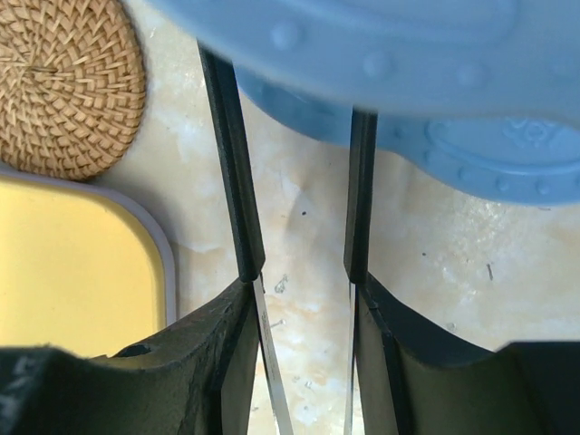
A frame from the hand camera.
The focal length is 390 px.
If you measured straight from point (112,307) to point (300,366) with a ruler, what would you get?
0.098 metres

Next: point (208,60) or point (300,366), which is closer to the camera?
Point (208,60)

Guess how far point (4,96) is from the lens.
0.181 metres

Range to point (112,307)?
0.200 metres

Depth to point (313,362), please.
0.194 metres

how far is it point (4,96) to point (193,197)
0.093 metres

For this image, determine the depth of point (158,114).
0.171 metres

